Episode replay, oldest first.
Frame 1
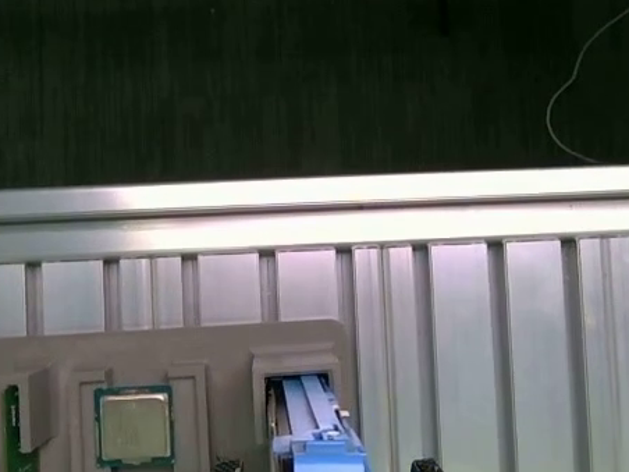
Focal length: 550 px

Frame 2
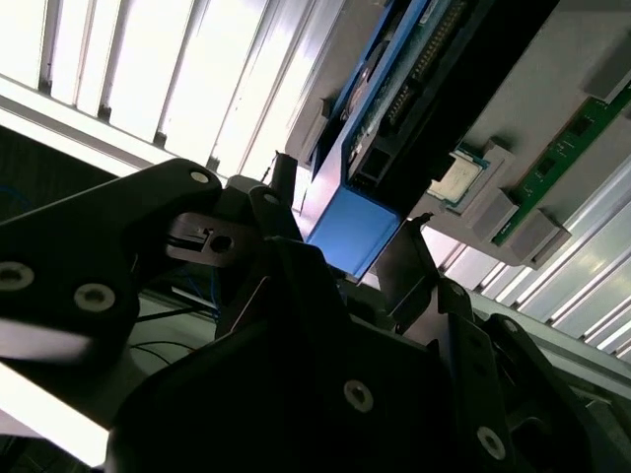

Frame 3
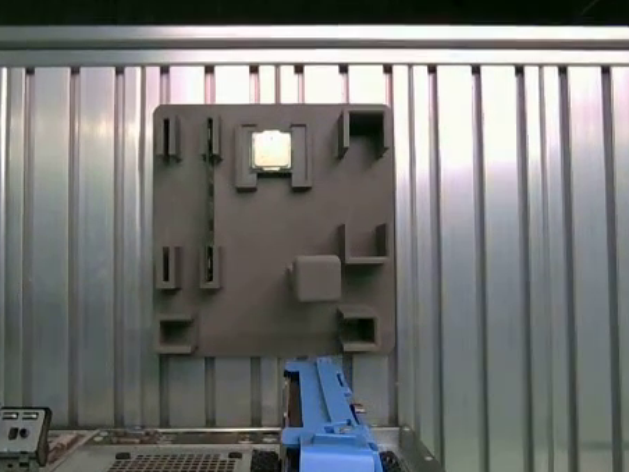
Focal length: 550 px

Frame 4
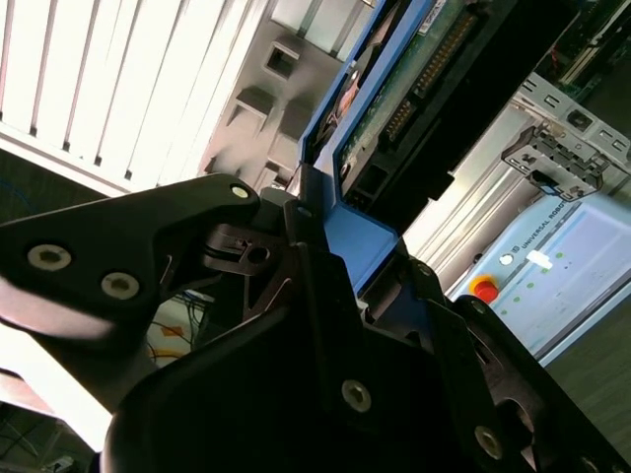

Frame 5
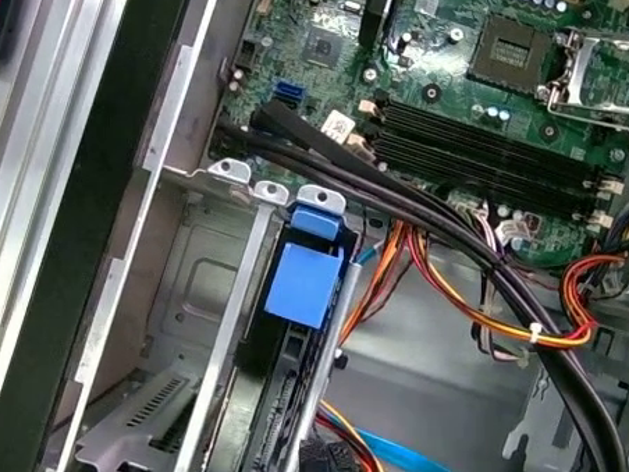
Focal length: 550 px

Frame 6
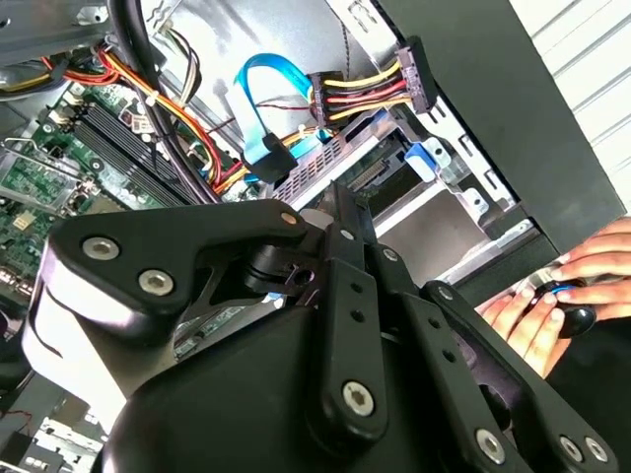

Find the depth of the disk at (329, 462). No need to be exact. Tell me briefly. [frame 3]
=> Roughly 124 mm.
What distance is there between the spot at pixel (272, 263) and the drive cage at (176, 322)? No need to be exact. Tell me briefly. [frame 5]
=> The distance is about 171 mm.
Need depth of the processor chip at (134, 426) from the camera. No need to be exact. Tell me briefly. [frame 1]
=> Estimated at 252 mm.
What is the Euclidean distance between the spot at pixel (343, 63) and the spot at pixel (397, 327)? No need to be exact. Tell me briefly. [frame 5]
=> Approximately 168 mm.
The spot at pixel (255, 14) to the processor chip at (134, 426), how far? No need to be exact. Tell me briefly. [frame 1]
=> Approximately 1017 mm.
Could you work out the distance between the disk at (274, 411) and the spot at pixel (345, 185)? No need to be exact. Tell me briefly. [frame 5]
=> ~113 mm
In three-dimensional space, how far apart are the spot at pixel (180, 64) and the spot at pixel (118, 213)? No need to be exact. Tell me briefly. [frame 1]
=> 900 mm or so.
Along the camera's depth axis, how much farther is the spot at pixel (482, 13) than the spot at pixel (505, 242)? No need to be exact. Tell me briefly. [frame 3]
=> Depth difference is 856 mm.
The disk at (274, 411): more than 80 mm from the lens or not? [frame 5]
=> yes
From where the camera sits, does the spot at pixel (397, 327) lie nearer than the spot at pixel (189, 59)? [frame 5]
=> no
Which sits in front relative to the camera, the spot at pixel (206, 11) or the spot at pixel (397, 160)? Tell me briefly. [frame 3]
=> It looks like the spot at pixel (397, 160) is nearer.
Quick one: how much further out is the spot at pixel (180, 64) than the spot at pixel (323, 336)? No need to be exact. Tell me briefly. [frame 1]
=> 821 mm, approximately.
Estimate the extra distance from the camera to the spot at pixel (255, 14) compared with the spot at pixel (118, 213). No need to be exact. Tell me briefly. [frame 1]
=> Roughly 838 mm farther from the camera.
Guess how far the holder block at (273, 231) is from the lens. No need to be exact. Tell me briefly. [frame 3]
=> Somewhere near 469 mm.
